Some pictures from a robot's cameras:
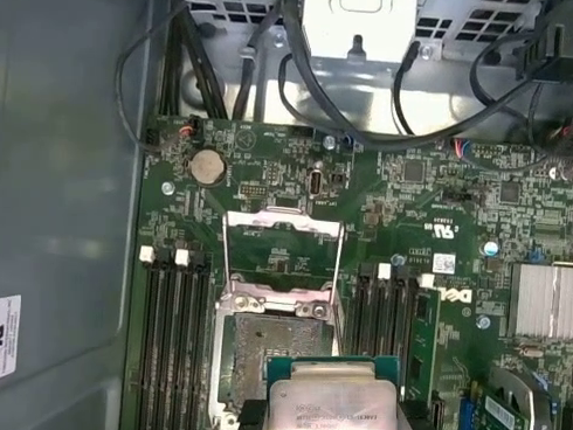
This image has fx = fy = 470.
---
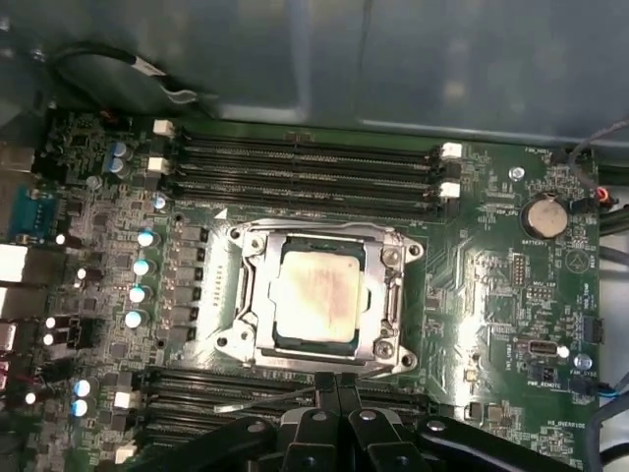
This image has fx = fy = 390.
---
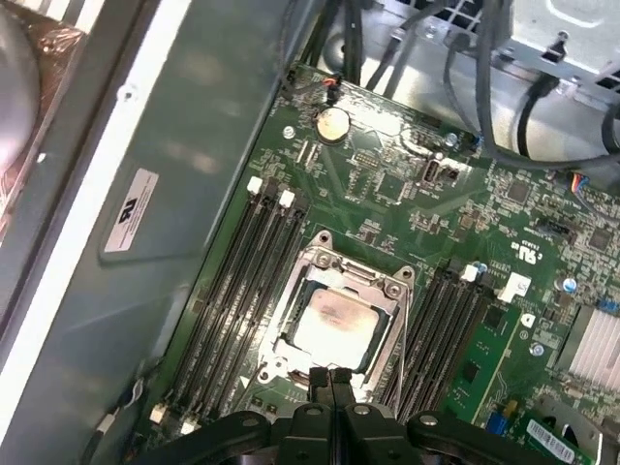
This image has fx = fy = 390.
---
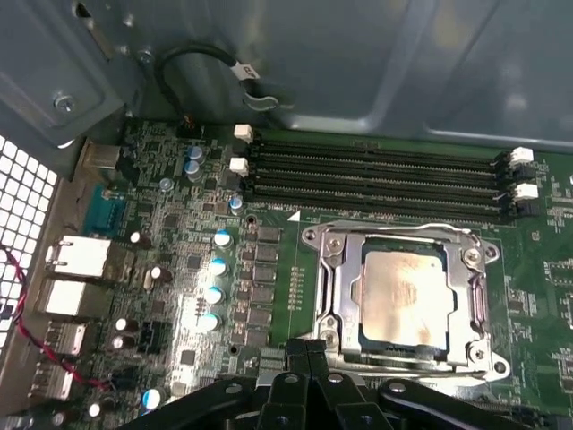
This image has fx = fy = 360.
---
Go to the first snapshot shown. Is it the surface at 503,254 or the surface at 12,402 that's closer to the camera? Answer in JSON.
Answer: {"answer": "surface at 12,402"}
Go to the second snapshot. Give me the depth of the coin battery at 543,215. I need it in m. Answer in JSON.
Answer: {"answer_m": 0.198}
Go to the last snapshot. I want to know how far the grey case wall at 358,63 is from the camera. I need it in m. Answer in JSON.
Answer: {"answer_m": 0.160}
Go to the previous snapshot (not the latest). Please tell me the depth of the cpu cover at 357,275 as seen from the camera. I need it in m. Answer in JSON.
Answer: {"answer_m": 0.233}
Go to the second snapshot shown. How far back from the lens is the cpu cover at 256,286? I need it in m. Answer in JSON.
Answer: {"answer_m": 0.197}
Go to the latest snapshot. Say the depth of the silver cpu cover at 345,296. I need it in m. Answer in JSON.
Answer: {"answer_m": 0.172}
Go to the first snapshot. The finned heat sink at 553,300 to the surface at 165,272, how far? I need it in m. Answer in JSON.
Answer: {"answer_m": 0.225}
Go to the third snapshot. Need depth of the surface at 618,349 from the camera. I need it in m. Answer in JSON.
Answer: {"answer_m": 0.225}
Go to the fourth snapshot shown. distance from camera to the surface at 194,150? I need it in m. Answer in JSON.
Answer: {"answer_m": 0.194}
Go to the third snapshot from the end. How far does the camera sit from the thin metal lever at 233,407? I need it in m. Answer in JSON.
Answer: {"answer_m": 0.192}
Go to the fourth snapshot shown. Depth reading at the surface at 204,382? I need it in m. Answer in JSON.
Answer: {"answer_m": 0.166}
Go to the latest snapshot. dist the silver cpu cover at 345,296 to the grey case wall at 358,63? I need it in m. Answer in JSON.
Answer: {"answer_m": 0.109}
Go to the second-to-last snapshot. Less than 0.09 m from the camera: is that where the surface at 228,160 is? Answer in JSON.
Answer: {"answer": false}
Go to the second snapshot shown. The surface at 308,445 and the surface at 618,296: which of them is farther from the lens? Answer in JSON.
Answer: {"answer": "surface at 618,296"}
